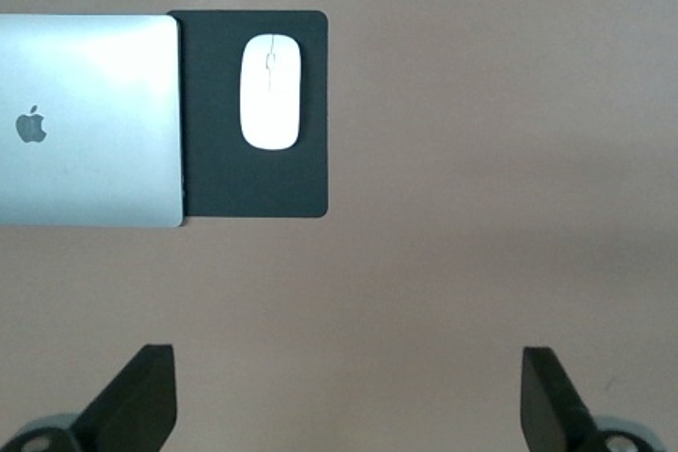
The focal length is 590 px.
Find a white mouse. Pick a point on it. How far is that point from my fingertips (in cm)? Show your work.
Where the fingertips would meet: at (347, 377), depth ≈ 16.4 cm
White mouse: at (269, 60), depth ≈ 57.4 cm
Ahead = object depth - fingertip depth = 57.4 - 16.4 = 41.0 cm
Right of the fingertips ≈ -10.2 cm
Down from the fingertips ≈ -15.4 cm
Straight-line distance = √(ahead² + right² + down²) = √(41.0² + (-10.2)² + (-15.4)²) = 45.0 cm
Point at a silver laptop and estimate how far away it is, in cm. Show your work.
Location: (34, 117)
Edges: (38, 15), (38, 224)
Apparent size = 224 - 15 = 209 px
Real size ≈ 20.8 cm
Distance from the camera = focal length · real size / apparent size = 590 · 20.8 / 209 = 58.7 cm
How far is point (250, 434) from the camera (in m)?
0.630
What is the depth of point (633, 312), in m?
0.616
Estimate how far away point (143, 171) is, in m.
0.589
